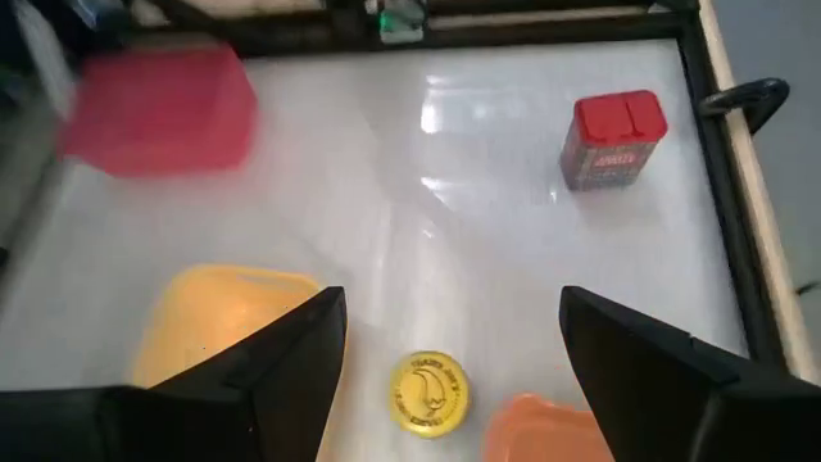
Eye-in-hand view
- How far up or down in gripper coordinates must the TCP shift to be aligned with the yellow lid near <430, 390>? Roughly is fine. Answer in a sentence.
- In the gripper's frame, the vertical correction needed to align with the yellow lid near <430, 390> is 0.13 m down.
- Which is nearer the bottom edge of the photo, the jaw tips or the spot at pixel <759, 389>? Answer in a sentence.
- The spot at pixel <759, 389> is nearer the bottom of the photo than the jaw tips.
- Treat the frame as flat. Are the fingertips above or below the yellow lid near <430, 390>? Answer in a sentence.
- In the frame, the fingertips are above the yellow lid near <430, 390>.
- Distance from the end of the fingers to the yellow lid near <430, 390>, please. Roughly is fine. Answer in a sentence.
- The straight-line distance between the gripper tips and the yellow lid near <430, 390> is 0.17 m.
